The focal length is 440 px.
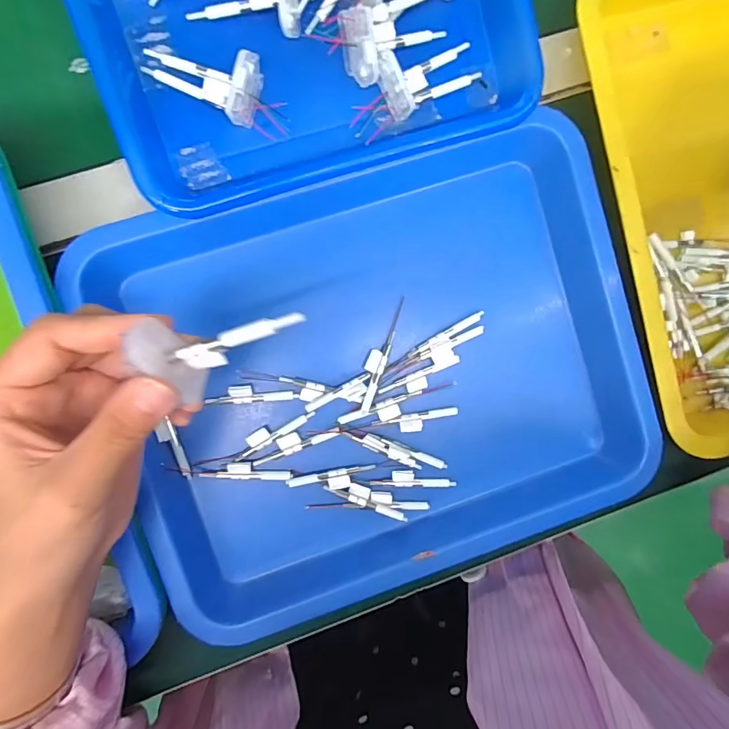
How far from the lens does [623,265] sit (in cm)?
29.0

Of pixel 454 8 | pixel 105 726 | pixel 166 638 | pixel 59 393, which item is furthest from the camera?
pixel 166 638

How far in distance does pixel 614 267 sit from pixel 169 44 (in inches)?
11.92

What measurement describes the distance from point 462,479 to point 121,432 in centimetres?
22.4

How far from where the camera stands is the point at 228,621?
0.906 ft

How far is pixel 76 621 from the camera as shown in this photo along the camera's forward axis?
0.701 ft

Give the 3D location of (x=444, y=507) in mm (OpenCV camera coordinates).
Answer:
(56, 100, 310)

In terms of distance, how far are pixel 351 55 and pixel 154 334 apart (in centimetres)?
20.8

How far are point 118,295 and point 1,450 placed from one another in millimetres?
140

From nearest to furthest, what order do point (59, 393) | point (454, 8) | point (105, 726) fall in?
point (59, 393) → point (105, 726) → point (454, 8)

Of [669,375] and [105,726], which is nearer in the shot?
[105,726]

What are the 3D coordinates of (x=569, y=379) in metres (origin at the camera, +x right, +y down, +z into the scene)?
(0.148, 0.011, 0.321)

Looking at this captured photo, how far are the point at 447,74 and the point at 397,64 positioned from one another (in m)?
0.038

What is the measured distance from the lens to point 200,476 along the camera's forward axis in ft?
0.960

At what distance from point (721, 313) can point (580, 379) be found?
115 millimetres

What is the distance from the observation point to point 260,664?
0.314 metres

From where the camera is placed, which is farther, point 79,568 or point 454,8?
point 454,8

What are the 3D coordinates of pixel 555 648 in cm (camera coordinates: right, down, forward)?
(10.4, 15.4, 24.1)

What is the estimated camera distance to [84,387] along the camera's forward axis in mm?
190

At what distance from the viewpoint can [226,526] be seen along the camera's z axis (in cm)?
29.8

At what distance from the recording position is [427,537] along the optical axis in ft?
1.038

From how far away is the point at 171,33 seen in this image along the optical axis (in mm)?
259
